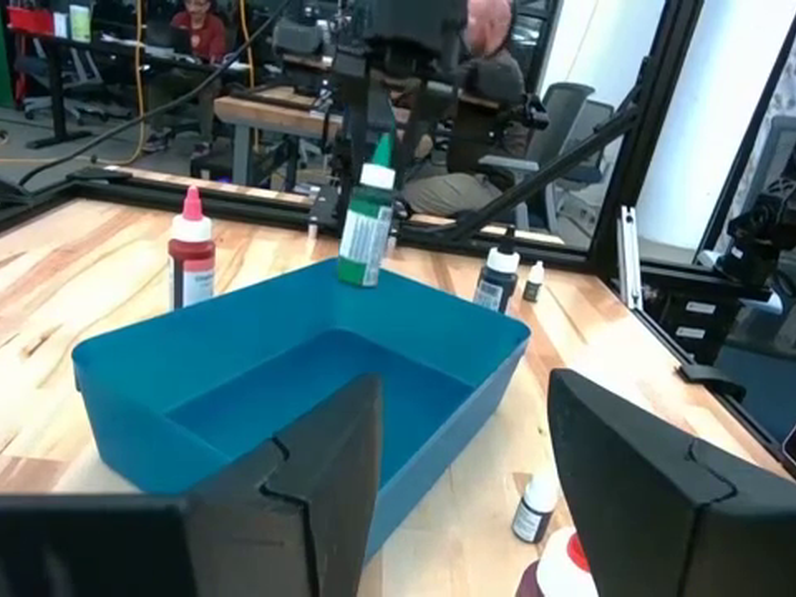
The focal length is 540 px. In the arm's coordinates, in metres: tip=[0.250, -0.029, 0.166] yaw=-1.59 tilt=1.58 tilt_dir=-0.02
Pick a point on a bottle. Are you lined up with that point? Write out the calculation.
Bottle: pixel (368, 224)
Going straight down, the gripper lands: below the picture
Gap right in the picture ≈ -0.047 m
Gap up in the picture ≈ 0.315 m
Picture right, in the arm's axes = (cos(yaw), sin(yaw)) = (cos(-1.59), sin(-1.59)) = (-0.019, -1.000)
Picture up, in the arm's axes = (-sin(yaw), cos(yaw)) = (1.000, -0.019)
Move = gap right * picture right + gap up * picture up = -0.047 * (-0.019, -1.000) + 0.315 * (1.000, -0.019) = (0.316, 0.041) m
Goal = tip + move = (0.250, -0.029) + (0.316, 0.041) = (0.566, 0.012) m
Distance to move = sqrt(0.316^2 + 0.041^2) = 0.319 m
Lined up (within 0.02 m)? 0.319 >= 0.02, so no
